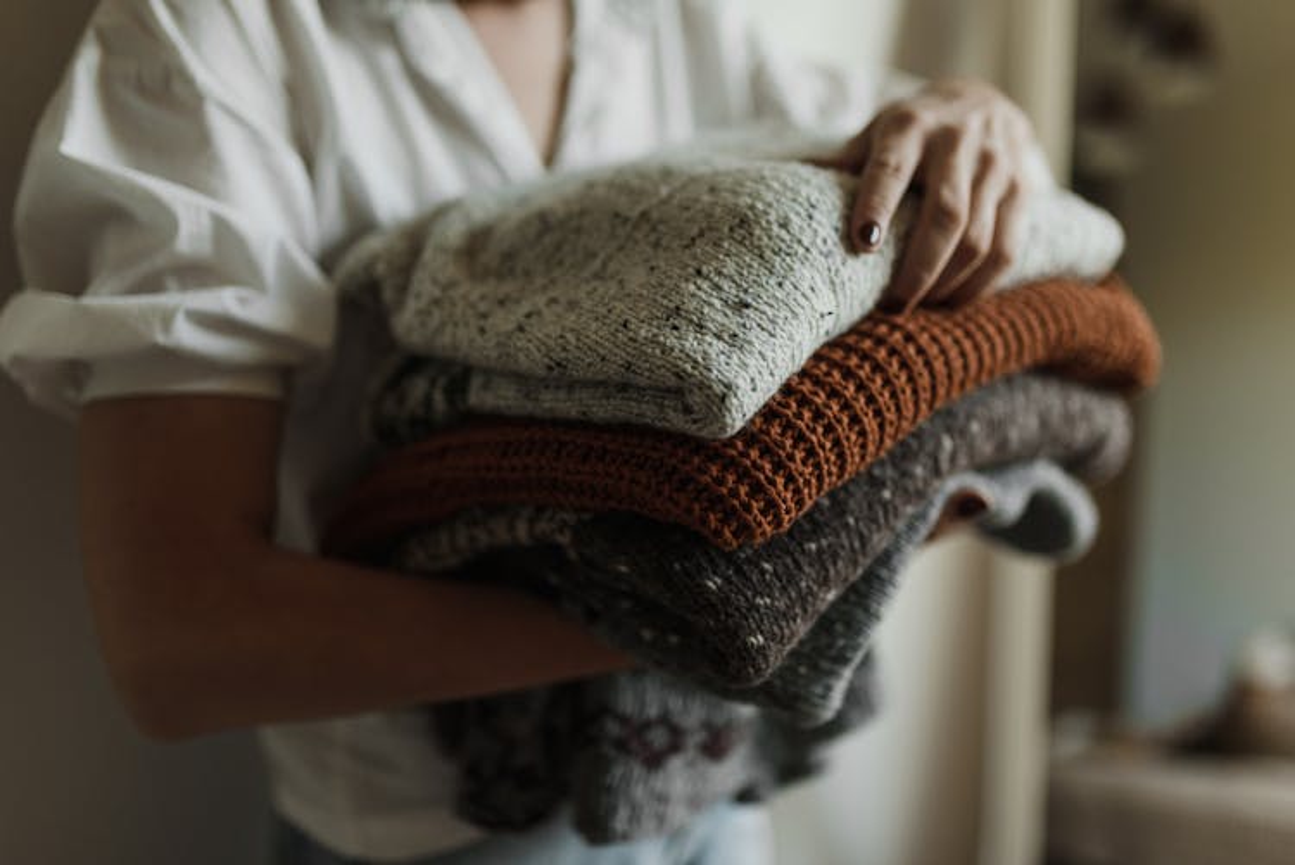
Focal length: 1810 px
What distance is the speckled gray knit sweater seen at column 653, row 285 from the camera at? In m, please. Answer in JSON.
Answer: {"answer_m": 0.753}
